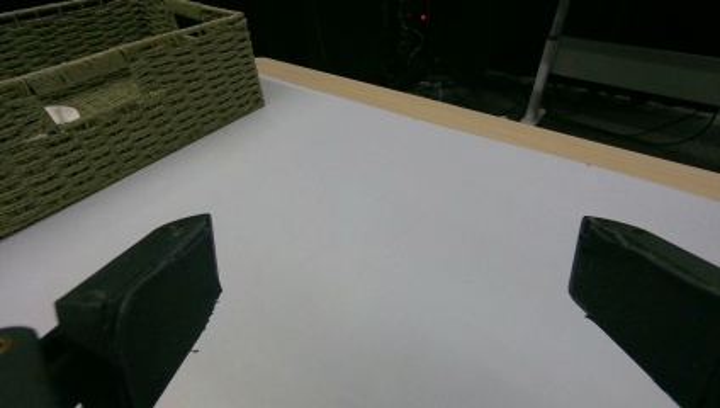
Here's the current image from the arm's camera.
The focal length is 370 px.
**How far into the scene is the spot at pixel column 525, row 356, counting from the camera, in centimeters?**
Approximately 23.0 cm.

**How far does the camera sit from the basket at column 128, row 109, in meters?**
Approximately 0.368 m.

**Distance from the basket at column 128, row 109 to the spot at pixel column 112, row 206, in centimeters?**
Approximately 9.8 cm.

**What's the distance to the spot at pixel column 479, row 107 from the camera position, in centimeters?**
Approximately 179.4 cm.

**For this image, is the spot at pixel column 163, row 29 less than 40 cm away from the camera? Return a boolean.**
False

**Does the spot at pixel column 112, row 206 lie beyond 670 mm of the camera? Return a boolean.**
False

